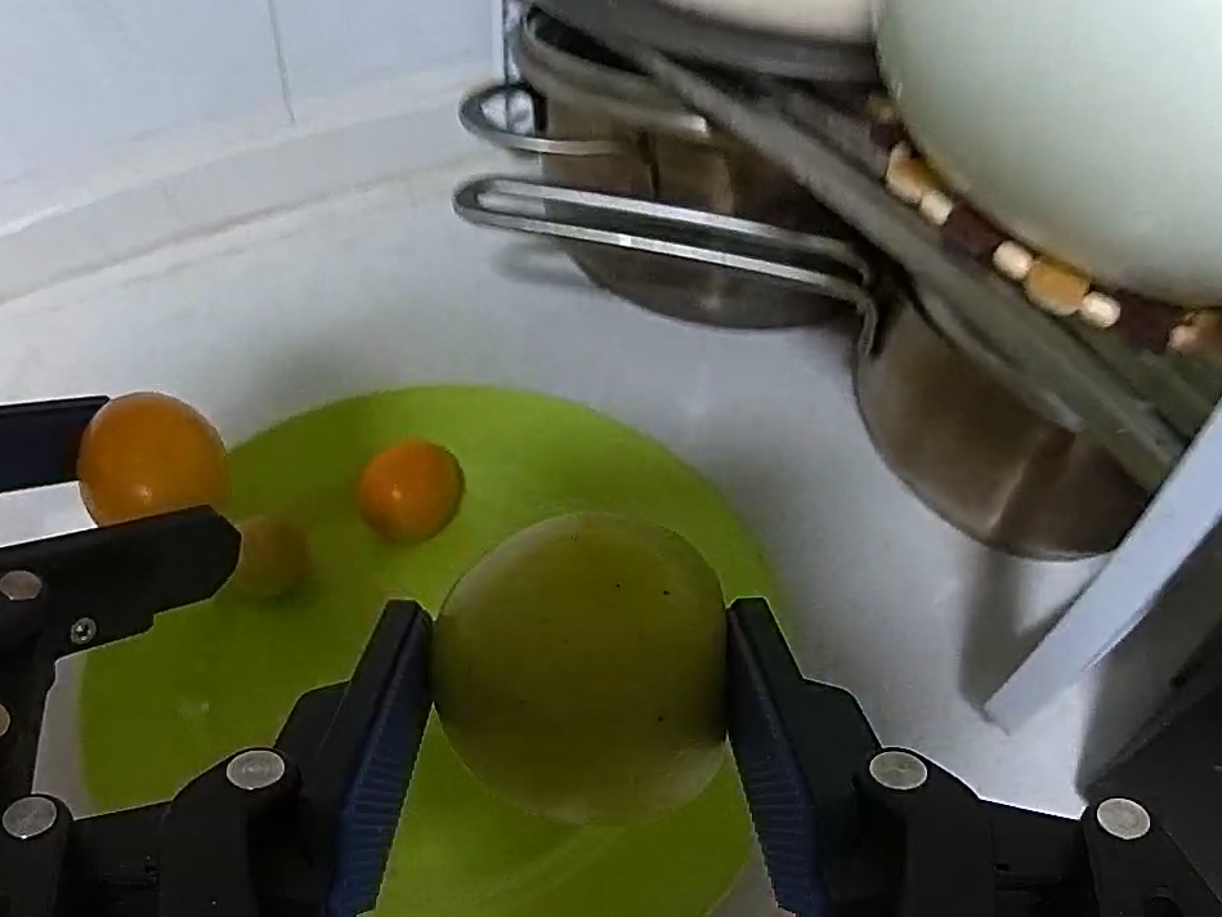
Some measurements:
In a pixel editor, which arrow, right or left, would you hold to drag a marker placed on the green fruit located at (581, 648) over to the orange located at (152, 456)? -> Left.
If the box drawn around the orange located at (152, 456) is expanded until it covers the green fruit located at (581, 648) too, which vertical edge of the box stays where it was, the left or right one? -> Left.
